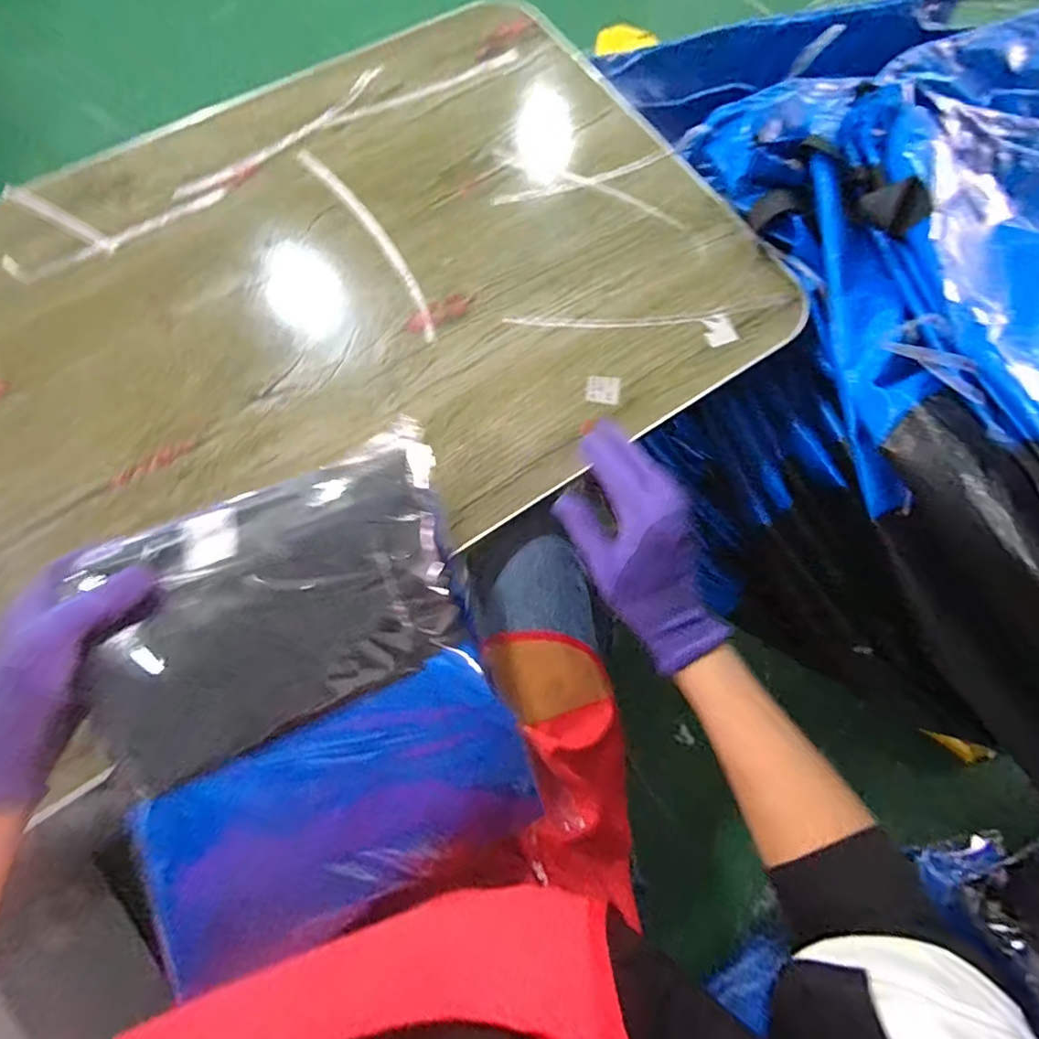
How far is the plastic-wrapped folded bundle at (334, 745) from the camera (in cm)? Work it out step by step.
Edge pixels: (222, 503), (360, 924)
Physical span ≈ 30.0 cm
Apparent span = √((360 − 222)² + (924 − 503)²) = 443 px
Focal length ≈ 550 px
Depth = focal length × physical span ÷ apparent span = 550 × 30.0 ÷ 443 = 37.2 cm
